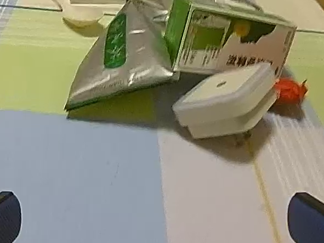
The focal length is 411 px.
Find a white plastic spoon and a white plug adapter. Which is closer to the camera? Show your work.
White plastic spoon: at (75, 14), depth ≈ 42.6 cm
White plug adapter: at (226, 102), depth ≈ 26.6 cm
Depths: 26.6 < 42.6
Closer to the camera: white plug adapter
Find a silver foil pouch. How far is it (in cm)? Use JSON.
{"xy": [122, 55], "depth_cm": 31.2}
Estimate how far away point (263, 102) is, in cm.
28.2
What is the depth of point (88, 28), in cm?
41.1
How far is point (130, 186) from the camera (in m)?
0.262
